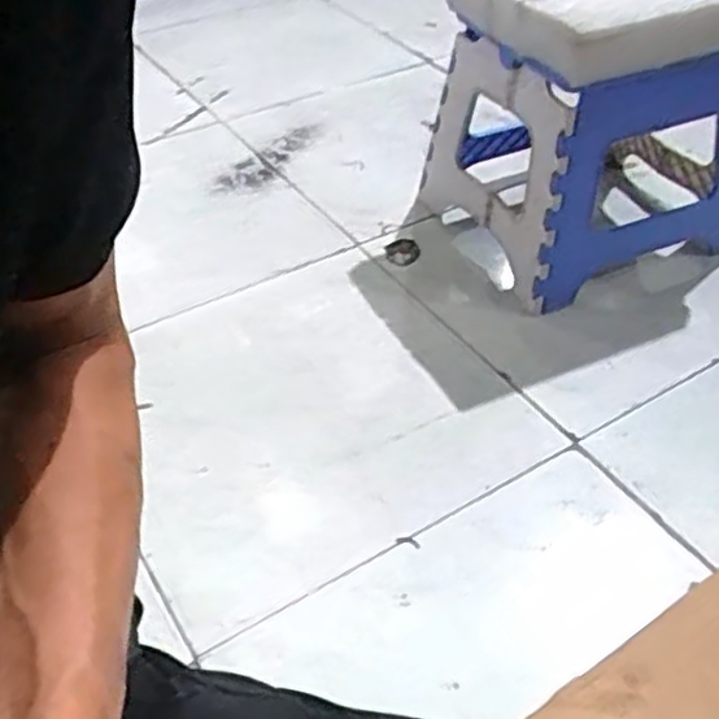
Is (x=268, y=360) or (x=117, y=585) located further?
(x=268, y=360)

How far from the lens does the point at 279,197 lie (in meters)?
1.10

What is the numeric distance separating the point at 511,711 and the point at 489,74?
0.63m

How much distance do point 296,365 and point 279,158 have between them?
1.311ft

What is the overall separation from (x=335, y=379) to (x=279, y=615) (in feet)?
0.87

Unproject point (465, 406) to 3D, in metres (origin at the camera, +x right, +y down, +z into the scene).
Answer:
(0.105, 0.047, 0.839)

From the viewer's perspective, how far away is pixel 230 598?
70.2cm

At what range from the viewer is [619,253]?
1.02 metres

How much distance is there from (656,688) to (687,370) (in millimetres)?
368

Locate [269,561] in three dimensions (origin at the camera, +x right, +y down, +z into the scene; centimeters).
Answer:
(-7.7, 17.3, 73.4)

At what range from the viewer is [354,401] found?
0.86 m

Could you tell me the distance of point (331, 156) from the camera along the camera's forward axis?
3.877ft

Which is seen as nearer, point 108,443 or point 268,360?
point 108,443

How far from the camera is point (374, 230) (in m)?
1.05

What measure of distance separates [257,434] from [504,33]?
0.47 m

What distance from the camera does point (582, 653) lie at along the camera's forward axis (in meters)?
0.66

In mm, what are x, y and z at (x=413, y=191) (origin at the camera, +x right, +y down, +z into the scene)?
(69, -215, 1083)

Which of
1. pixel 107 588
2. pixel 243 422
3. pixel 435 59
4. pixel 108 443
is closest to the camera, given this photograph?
pixel 107 588

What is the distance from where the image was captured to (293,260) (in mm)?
1015

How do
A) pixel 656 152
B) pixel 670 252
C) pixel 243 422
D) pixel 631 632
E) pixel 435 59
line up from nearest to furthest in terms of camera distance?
pixel 631 632 → pixel 243 422 → pixel 670 252 → pixel 656 152 → pixel 435 59

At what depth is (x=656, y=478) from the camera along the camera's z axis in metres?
0.77

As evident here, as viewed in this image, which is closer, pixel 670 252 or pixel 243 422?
pixel 243 422

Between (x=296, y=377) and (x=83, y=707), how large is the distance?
0.60m
